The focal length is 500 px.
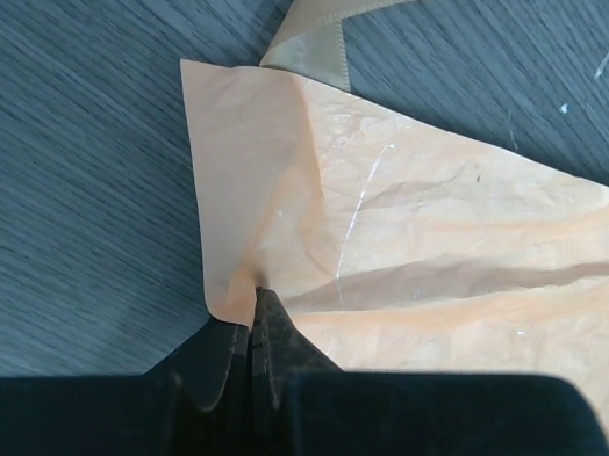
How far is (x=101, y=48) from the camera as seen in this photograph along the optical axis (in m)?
0.115

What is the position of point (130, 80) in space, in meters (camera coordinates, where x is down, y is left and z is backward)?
(-0.036, 0.043, -0.120)

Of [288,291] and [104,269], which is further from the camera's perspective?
[288,291]

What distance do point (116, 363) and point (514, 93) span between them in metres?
0.148

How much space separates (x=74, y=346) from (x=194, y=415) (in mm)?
119

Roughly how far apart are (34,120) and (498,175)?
0.137 m

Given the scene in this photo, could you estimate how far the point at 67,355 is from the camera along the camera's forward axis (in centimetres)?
14.4

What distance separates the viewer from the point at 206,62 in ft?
0.409

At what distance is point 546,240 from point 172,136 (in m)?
0.138

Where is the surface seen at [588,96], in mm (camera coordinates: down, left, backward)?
(-42, -91, -170)

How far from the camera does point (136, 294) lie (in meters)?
0.143

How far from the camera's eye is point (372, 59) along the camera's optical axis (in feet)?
0.457

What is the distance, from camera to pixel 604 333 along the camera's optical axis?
0.224m

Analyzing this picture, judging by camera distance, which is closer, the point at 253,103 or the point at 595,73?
the point at 253,103

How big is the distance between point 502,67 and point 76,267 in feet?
0.449

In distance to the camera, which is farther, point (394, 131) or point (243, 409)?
point (394, 131)

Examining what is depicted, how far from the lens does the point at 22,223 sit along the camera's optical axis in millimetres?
125

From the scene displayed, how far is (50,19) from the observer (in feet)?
0.359

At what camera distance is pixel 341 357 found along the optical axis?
177 mm

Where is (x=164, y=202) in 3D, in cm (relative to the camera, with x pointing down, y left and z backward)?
(-0.7, 3.9, -13.5)

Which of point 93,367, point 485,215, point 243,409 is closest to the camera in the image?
point 243,409

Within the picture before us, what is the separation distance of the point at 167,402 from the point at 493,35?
0.481ft

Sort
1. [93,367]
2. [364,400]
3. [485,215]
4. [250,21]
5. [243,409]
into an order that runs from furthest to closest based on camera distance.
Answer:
[485,215]
[93,367]
[250,21]
[243,409]
[364,400]
